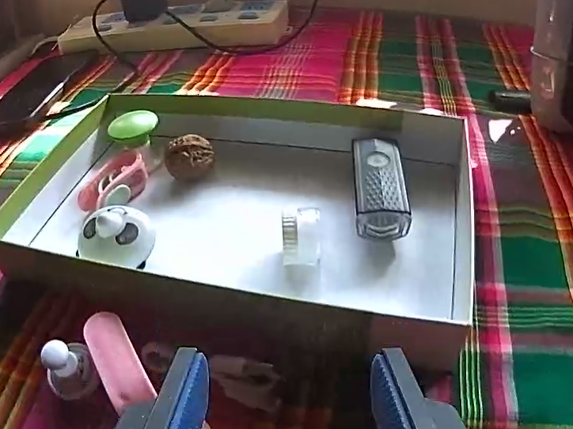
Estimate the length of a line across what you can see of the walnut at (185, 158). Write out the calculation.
Actual span ≈ 3.0 cm
Opposite edges: (165, 158), (214, 158)
Span in pixels = 214 - 165 = 49 px
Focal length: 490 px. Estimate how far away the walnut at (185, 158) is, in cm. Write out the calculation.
Depth = focal length * actual span / span in pixels = 490 * 3.0 / 49 = 30.0 cm
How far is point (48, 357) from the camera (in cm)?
17.3
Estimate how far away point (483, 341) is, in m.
0.200
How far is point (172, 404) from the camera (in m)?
0.093
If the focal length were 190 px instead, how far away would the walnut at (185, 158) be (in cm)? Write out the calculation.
Depth = focal length * actual span / span in pixels = 190 * 3.0 / 49 = 11.6 cm
